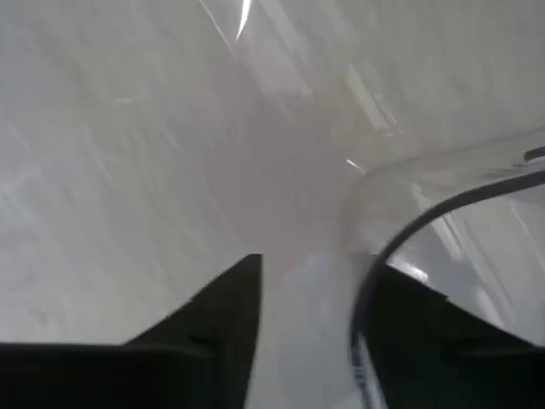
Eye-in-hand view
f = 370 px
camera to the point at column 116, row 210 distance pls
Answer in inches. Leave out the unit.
7.3
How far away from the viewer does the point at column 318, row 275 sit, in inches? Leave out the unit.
7.4
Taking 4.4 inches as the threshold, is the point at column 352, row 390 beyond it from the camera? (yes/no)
Yes.
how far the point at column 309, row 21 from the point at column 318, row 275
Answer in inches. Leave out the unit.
4.7
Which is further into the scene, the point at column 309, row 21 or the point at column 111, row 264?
point at column 111, row 264
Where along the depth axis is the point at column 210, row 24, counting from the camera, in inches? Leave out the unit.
6.5
